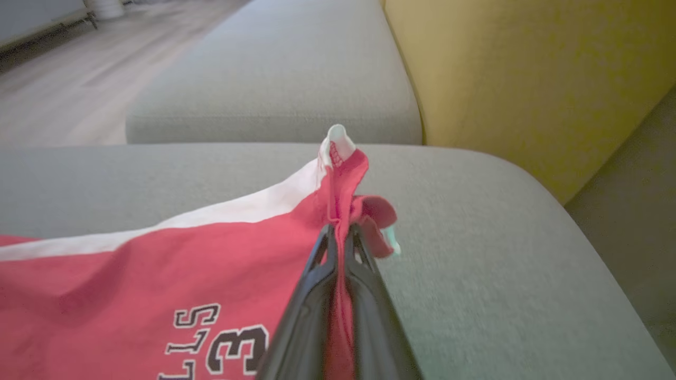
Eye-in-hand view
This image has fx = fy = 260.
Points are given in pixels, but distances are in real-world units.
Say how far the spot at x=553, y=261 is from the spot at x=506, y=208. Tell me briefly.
Close to 3 inches.

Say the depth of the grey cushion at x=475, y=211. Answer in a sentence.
That's 11 inches.

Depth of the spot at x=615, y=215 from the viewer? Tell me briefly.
17 inches, roughly.

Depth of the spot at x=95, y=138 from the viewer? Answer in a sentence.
The spot at x=95, y=138 sits about 43 inches away.

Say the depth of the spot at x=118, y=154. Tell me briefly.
13 inches or so.

